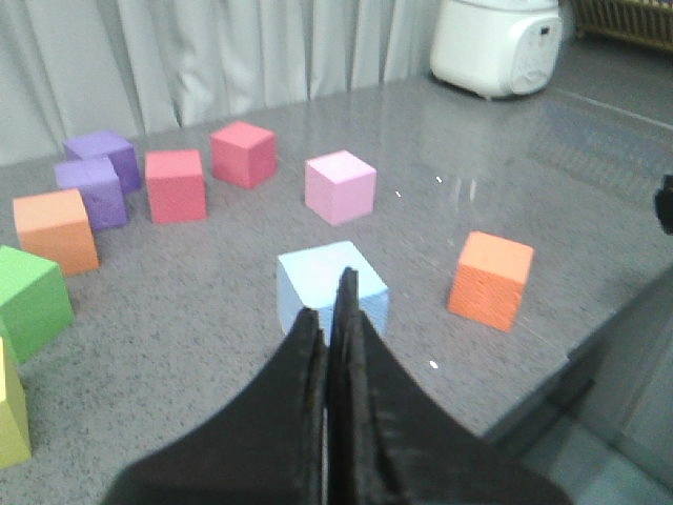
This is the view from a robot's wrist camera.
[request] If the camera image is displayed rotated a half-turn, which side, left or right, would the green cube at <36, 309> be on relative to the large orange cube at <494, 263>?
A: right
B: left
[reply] A
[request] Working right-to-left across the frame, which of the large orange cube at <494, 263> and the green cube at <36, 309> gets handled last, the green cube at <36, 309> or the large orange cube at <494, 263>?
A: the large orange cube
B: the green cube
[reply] B
